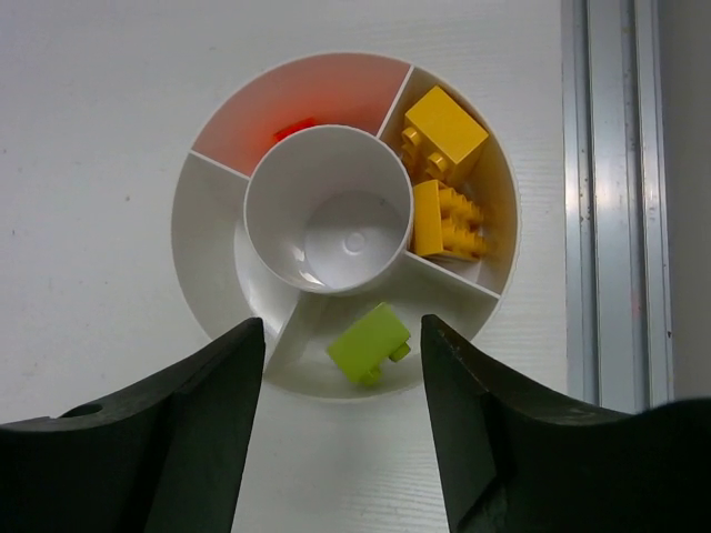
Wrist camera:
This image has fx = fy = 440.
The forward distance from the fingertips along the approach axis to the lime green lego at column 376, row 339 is 1.6cm.
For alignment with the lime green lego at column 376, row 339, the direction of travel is right.
